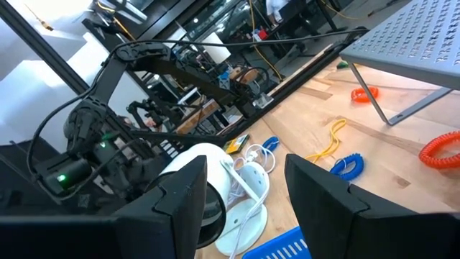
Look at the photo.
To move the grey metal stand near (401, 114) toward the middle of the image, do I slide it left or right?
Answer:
left
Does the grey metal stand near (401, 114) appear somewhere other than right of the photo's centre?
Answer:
no
